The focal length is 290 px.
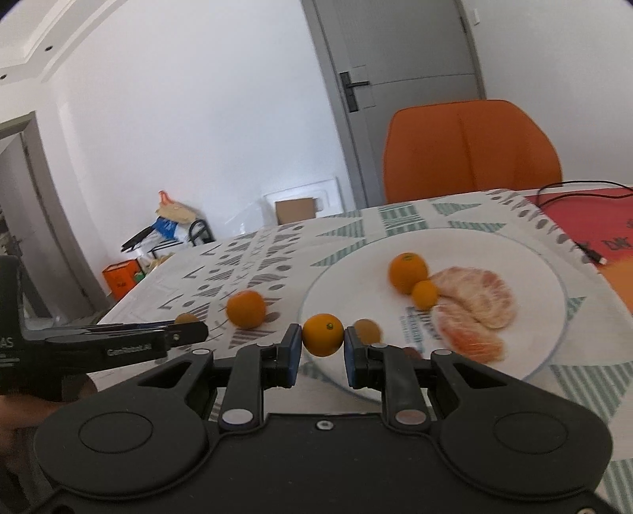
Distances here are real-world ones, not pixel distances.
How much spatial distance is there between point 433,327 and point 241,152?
5.577 feet

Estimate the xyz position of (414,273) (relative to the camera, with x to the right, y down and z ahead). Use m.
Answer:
(0.077, 0.010, 0.249)

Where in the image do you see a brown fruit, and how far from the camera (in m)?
(367, 330), 0.208 m

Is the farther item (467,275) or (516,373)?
(467,275)

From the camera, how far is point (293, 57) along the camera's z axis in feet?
4.397

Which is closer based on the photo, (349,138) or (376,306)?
(376,306)

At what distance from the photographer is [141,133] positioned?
1.622 m

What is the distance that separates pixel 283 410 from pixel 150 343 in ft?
0.335

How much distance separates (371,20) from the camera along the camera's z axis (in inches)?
46.52

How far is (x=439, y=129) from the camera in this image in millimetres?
645

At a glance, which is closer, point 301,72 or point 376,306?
point 376,306

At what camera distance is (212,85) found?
1450 millimetres

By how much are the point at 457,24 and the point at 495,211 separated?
1.523 m

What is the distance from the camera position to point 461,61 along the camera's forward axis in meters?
1.219

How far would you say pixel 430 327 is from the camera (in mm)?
219

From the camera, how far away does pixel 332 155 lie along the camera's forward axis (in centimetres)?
159.9

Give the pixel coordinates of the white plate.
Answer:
(554, 285)

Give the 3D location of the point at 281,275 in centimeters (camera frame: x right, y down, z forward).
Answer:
(-5.4, 1.7, 36.1)

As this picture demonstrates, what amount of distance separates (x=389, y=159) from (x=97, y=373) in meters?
0.679
